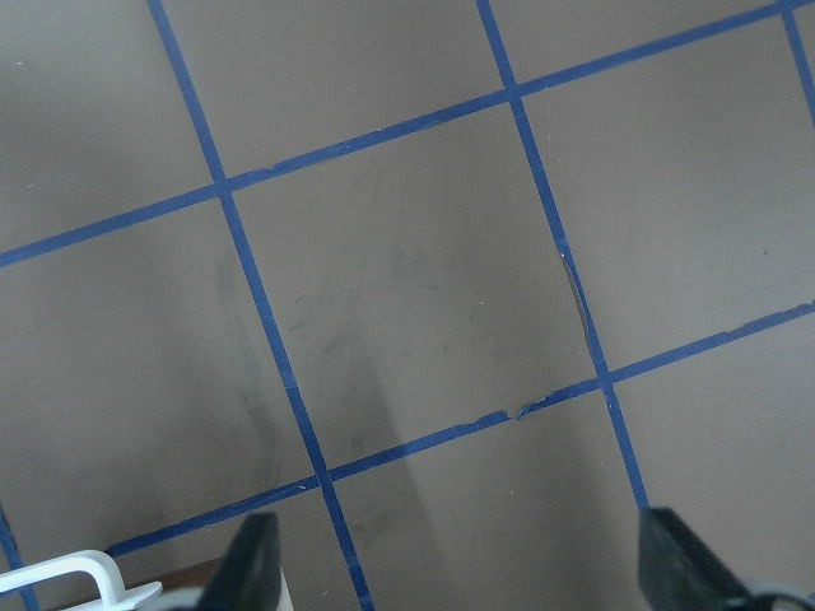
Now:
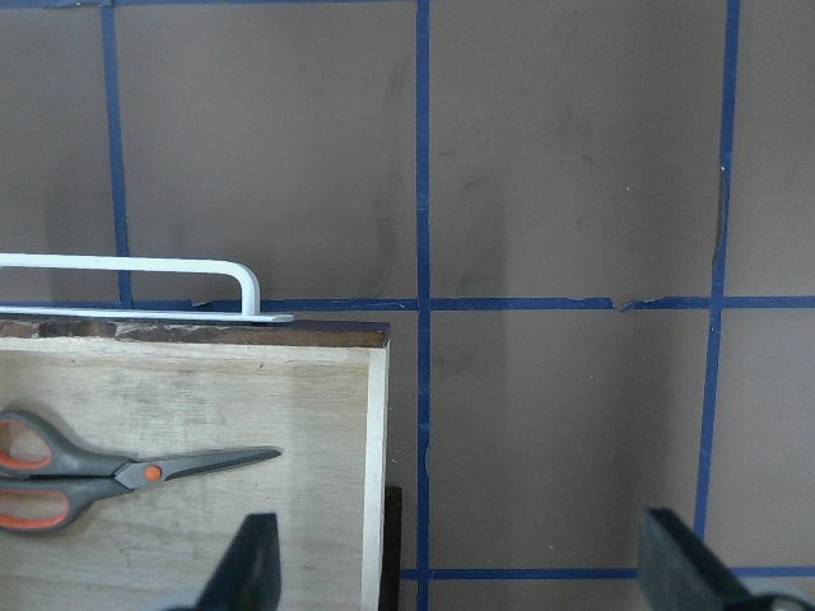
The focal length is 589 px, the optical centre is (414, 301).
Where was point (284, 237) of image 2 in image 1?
[162, 459]
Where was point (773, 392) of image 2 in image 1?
[691, 446]
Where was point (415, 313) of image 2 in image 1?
[318, 490]
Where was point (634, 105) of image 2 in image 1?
[459, 224]
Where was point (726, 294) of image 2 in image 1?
[611, 369]
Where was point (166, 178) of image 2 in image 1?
[24, 442]
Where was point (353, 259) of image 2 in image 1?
[238, 457]
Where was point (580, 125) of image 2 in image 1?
[414, 259]
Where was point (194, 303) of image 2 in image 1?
hidden
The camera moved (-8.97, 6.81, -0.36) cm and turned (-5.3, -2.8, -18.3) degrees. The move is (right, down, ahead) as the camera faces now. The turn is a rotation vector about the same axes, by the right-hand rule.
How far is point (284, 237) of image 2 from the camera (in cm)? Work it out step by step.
Match in image 1: (162, 459)
Lens distortion: small
With the camera's turn undone = (162, 459) rotated by (5.3, 2.8, 18.3) degrees = (171, 321)
Disparity in x = 171 - 284 = -113 px
Pixels from centre = 171 - 414 = -243 px
Depth = (focal length * move right - pixels from centre * move ahead) / disparity = (589 * (-8.97) - (-243) * (-0.36)) / (-113) = (-5283.33 - 87.48) / (-113) = -5370.81 / (-113) = 47.5 cm
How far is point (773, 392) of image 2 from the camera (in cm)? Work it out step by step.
Match in image 1: (691, 446)
Lens distortion: small
With the camera's turn undone = (691, 446) rotated by (5.3, 2.8, 18.3) degrees = (668, 476)
Disparity in x = 668 - 773 = -105 px
Pixels from centre = 668 - 414 = 254 px
Depth = (focal length * move right - pixels from centre * move ahead) / disparity = (589 * (-8.97) - 254 * (-0.36)) / (-105) = (-5283.33 - (-91.44)) / (-105) = -5191.89 / (-105) = 49.4 cm
